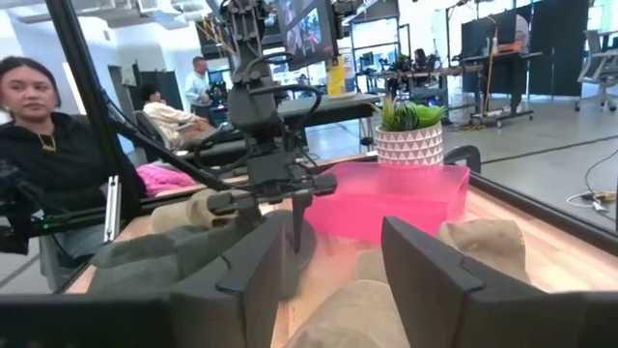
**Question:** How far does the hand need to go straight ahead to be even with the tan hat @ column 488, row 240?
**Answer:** 0.200 metres

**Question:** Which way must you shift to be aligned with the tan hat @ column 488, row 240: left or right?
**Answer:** right

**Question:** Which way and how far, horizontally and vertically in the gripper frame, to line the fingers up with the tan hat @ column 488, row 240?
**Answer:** 0.187 metres to the right, 0.130 metres down

